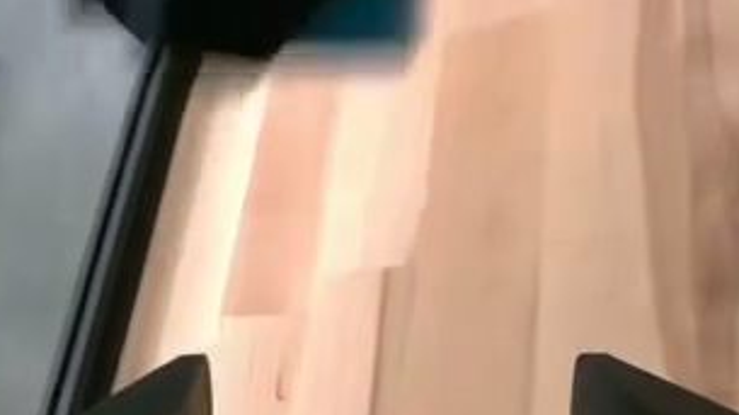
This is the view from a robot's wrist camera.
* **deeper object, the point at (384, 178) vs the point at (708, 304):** the point at (384, 178)
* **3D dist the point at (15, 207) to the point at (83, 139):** 29 cm
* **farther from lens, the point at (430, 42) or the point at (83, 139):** the point at (83, 139)
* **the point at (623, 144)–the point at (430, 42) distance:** 10 cm
